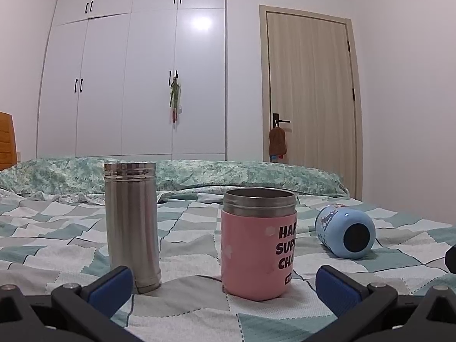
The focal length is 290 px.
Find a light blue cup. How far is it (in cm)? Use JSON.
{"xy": [346, 234], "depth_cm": 40.1}
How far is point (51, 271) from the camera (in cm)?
29.1
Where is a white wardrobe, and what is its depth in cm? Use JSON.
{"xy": [149, 67], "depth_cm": 214.6}
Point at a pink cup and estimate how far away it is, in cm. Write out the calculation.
Location: (257, 245)
Opposite edges: (220, 244), (295, 244)
Apparent size = 295 - 220 = 75 px
True size: about 7.7 cm
Distance = focal length * true size / apparent size = 290 * 7.7 / 75 = 29.8 cm
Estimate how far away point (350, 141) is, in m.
2.320
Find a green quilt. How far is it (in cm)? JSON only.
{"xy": [226, 175], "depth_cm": 111.3}
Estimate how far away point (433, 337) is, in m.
0.053
